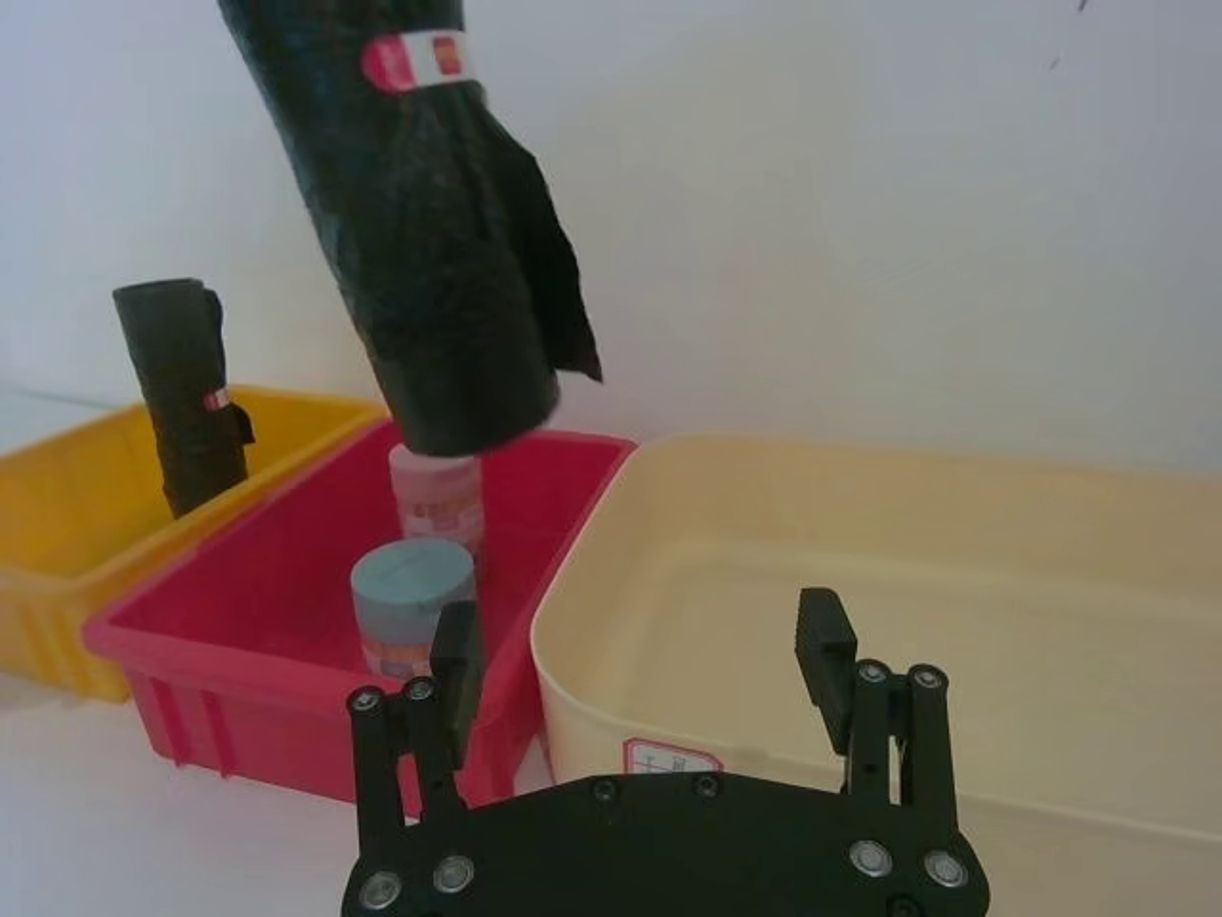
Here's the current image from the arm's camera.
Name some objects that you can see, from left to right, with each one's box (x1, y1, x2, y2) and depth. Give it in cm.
yellow plastic bin: [0, 386, 384, 701], 47.2 cm
red plastic bin: [84, 422, 634, 804], 27.6 cm
black plastic bag roll: [113, 279, 254, 518], 42.1 cm
black plastic bag roll: [220, 0, 601, 457], 17.0 cm
jar with grey lid: [351, 539, 475, 680], 29.3 cm
pink jar: [388, 445, 485, 556], 39.5 cm
beige plastic bin: [533, 436, 1222, 917], 40.6 cm

